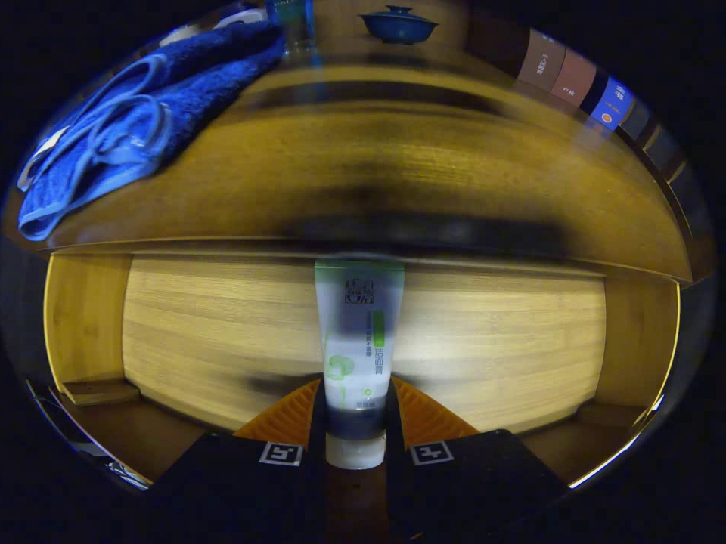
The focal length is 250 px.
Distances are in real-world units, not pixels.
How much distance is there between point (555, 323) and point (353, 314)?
162 millimetres

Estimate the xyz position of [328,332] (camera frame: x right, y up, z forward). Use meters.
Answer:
(-0.015, -0.030, 0.105)

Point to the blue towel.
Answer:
(134, 121)

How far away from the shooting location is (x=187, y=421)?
13.1 centimetres

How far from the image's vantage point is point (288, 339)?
146mm

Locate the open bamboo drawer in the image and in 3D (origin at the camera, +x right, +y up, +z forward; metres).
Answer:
(511, 355), at (0.105, -0.066, 0.142)

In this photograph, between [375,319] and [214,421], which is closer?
[375,319]

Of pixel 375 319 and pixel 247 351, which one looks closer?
pixel 375 319

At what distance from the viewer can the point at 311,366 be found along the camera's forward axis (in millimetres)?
141

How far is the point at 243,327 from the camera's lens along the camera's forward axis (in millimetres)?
148

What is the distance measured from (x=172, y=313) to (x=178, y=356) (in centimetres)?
3.9

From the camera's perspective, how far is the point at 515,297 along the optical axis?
0.150 m

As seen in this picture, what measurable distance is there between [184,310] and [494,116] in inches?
8.98

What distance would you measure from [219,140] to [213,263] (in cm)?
11.7

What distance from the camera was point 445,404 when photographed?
0.454 ft

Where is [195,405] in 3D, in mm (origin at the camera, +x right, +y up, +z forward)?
(-135, -121, 136)

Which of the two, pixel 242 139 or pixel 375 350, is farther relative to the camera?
pixel 375 350

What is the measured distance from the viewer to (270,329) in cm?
14.7

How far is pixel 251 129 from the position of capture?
6.6cm

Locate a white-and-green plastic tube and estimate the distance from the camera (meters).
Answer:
[359,341], 0.105 meters
